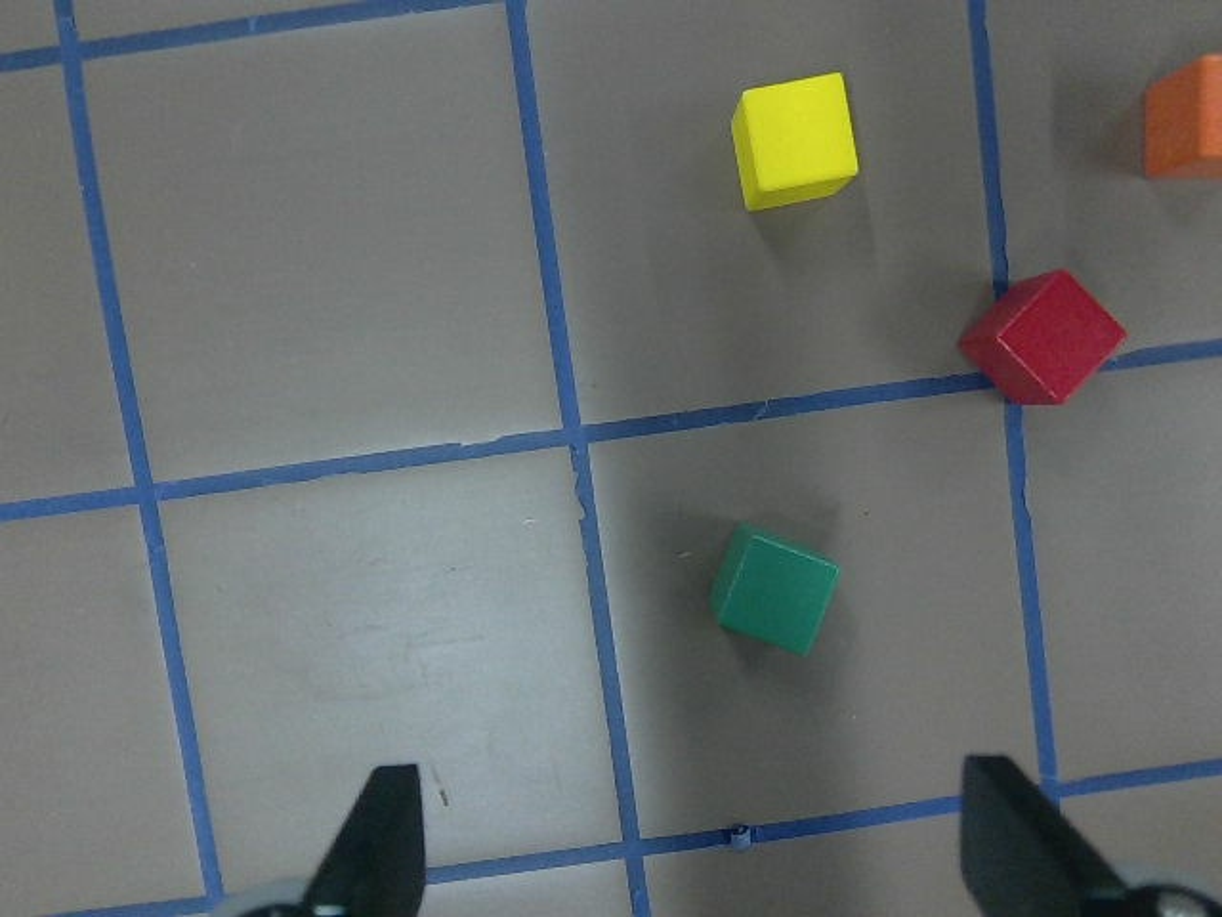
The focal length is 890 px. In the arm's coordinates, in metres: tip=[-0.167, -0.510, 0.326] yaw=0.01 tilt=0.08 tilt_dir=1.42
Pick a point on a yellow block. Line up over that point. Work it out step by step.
Yellow block: at (791, 128)
Going straight down, the gripper lands at: (635, 547)
Offset right in the picture ≈ 0.078 m
Offset up in the picture ≈ 0.209 m
Picture right, in the arm's axes = (cos(yaw), sin(yaw)) = (cos(0.01), sin(0.01)) = (1.000, 0.010)
Picture up, in the arm's axes = (-sin(yaw), cos(yaw)) = (-0.010, 1.000)
Move = offset right × picture right + offset up × picture up = 0.078 × (1.000, 0.010) + 0.209 × (-0.010, 1.000) = (0.076, 0.210) m
Target = tip + move = (-0.167, -0.510) + (0.076, 0.210) = (-0.091, -0.300) m
Length of the move = √(0.076² + 0.210²) = 0.223 m
Already lined up (within 0.02 m)? 0.223 ≥ 0.02, so no
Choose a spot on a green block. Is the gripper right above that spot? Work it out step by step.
Green block: at (774, 587)
Going straight down, the gripper lands at: (635, 547)
Offset right in the picture ≈ 0.068 m
Offset up in the picture ≈ -0.015 m
Picture right, in the arm's axes = (cos(yaw), sin(yaw)) = (cos(0.01), sin(0.01)) = (1.000, 0.010)
Picture up, in the arm's axes = (-sin(yaw), cos(yaw)) = (-0.010, 1.000)
Move = offset right × picture right + offset up × picture up = 0.068 × (1.000, 0.010) + (-0.015) × (-0.010, 1.000) = (0.068, -0.014) m
Target = tip + move = (-0.167, -0.510) + (0.068, -0.014) = (-0.099, -0.524) m
Length of the move = √(0.068² + (-0.014)²) = 0.069 m
Lined up (within 0.02 m)? 0.069 ≥ 0.02, so no
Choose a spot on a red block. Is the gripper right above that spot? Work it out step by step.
Red block: at (1045, 335)
Going straight down, the gripper lands at: (635, 547)
Offset right in the picture ≈ 0.203 m
Offset up in the picture ≈ 0.108 m
Picture right, in the arm's axes = (cos(yaw), sin(yaw)) = (cos(0.01), sin(0.01)) = (1.000, 0.010)
Picture up, in the arm's axes = (-sin(yaw), cos(yaw)) = (-0.010, 1.000)
Move = offset right × picture right + offset up × picture up = 0.203 × (1.000, 0.010) + 0.108 × (-0.010, 1.000) = (0.202, 0.110) m
Target = tip + move = (-0.167, -0.510) + (0.202, 0.110) = (0.035, -0.400) m
Length of the move = √(0.202² + 0.110²) = 0.230 m
Lined up (within 0.02 m)? 0.230 ≥ 0.02, so no
